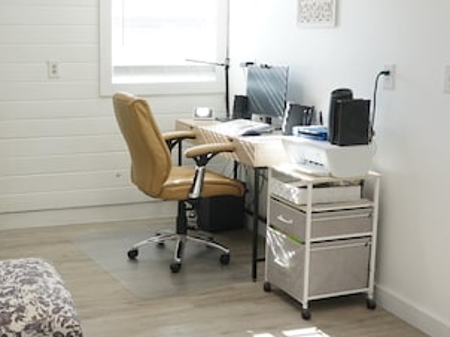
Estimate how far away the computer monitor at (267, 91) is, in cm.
418.0
